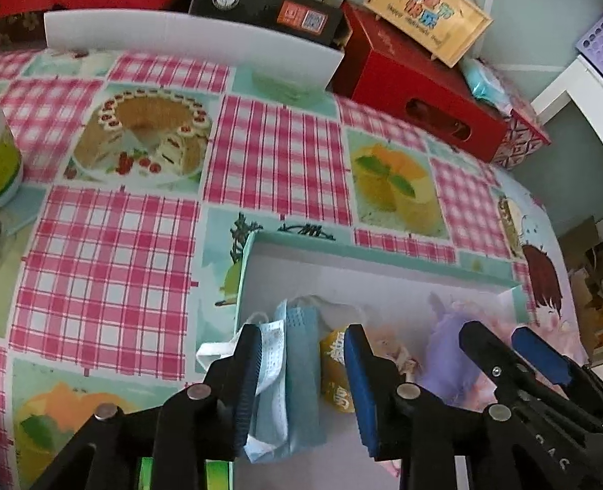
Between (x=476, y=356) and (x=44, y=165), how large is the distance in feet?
1.060

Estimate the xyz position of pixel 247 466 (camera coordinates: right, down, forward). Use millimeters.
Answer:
(-32, 130, 146)

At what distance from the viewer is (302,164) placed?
266mm

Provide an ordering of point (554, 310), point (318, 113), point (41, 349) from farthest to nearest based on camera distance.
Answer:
point (554, 310)
point (318, 113)
point (41, 349)

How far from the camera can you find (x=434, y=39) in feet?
1.371

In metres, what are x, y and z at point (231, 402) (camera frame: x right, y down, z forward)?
(-0.018, 0.041, 0.072)

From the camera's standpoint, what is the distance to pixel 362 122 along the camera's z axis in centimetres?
32.3

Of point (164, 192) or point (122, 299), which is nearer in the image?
point (122, 299)

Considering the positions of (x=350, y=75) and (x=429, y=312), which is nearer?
(x=429, y=312)

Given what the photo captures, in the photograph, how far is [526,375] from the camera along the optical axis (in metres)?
0.107

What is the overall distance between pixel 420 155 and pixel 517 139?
426 millimetres

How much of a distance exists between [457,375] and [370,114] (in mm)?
294

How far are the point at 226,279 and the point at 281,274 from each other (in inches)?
1.48

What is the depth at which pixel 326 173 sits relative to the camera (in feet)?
0.891

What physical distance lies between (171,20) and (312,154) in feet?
0.783

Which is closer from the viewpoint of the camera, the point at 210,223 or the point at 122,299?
the point at 122,299

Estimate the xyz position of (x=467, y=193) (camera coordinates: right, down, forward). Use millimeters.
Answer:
(212, -67, 353)

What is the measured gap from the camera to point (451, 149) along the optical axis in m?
0.390

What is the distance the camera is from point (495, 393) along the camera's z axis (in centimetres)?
11.6

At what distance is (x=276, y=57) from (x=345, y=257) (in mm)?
265

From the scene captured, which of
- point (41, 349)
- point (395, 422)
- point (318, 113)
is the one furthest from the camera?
point (318, 113)

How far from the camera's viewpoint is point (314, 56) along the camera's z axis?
32.9 cm

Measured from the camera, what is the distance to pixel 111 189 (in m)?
0.192
